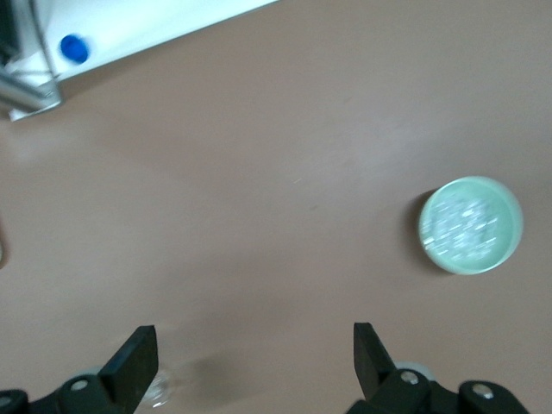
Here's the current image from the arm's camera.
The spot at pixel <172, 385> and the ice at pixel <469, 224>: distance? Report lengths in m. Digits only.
0.527
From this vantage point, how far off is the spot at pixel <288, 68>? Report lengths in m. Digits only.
0.525
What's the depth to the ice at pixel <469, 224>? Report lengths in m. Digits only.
0.491
